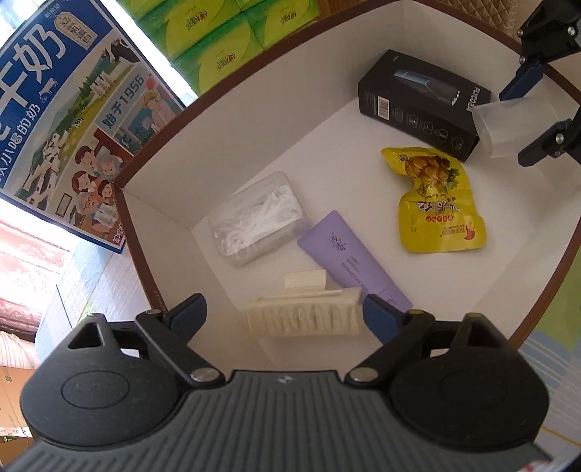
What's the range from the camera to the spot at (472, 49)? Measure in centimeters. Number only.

17

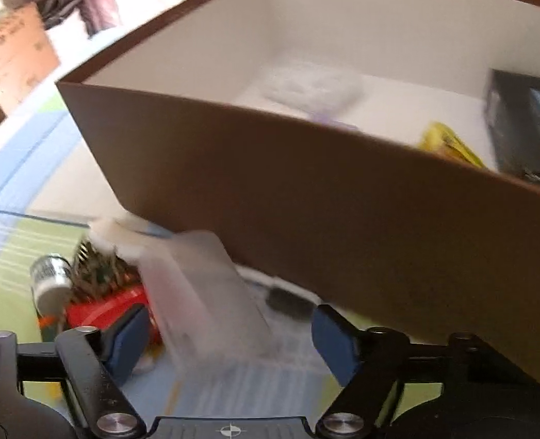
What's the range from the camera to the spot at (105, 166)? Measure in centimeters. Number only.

25

